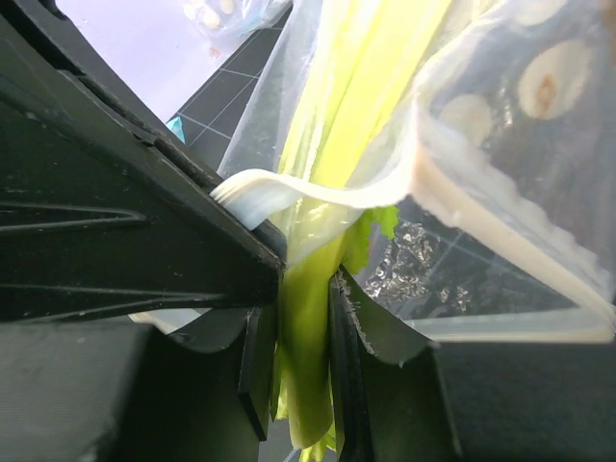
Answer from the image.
Prompt: Farther one, the surface at (66, 228) or the surface at (84, 357)?
Response: surface at (66, 228)

Prompt: depth from camera for the surface at (48, 165)
[cm]
Response: 7.1

Prompt: how far away is the surface at (313, 149) from the surface at (337, 375)
[cm]
Response: 6.8

Prompt: Depth estimate for the surface at (337, 375), please. [cm]
Response: 10.9

Prompt: quick q: the surface at (12, 290) farther from cam than the surface at (313, 149)?
Response: no

